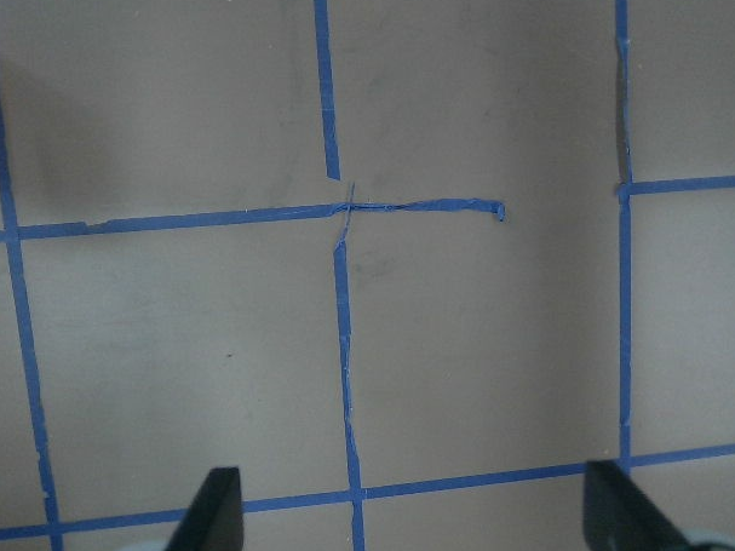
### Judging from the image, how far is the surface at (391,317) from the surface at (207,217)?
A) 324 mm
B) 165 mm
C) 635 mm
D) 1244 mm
B

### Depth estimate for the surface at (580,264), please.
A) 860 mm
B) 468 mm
B

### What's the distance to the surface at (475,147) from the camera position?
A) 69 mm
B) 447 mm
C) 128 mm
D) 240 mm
B

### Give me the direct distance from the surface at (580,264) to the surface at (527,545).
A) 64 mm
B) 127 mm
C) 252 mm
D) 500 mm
C

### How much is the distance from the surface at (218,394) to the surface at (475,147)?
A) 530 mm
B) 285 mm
B

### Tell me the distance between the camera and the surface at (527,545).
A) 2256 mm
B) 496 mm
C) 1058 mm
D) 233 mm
B

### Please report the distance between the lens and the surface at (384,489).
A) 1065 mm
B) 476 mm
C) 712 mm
B

